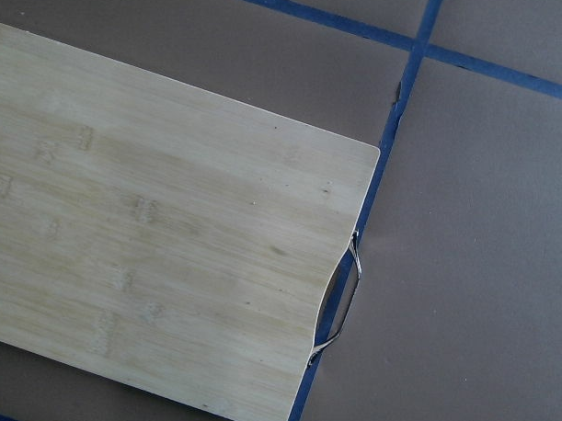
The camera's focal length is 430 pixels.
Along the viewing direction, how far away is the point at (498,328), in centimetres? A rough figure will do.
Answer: 34 centimetres
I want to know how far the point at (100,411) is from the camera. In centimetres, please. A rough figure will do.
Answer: 35 centimetres
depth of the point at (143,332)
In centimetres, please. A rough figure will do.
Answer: 34 centimetres
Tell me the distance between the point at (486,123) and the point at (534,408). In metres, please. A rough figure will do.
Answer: 0.23 metres
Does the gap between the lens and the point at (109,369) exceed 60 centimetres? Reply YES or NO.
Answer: NO
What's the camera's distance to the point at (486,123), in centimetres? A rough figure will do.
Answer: 33 centimetres
